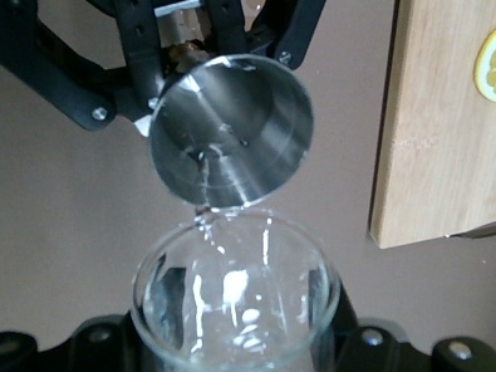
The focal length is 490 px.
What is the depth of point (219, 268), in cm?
15.8
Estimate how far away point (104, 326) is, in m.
0.12
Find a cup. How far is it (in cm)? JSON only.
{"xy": [237, 290], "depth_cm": 16.1}
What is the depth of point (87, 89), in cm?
15.1
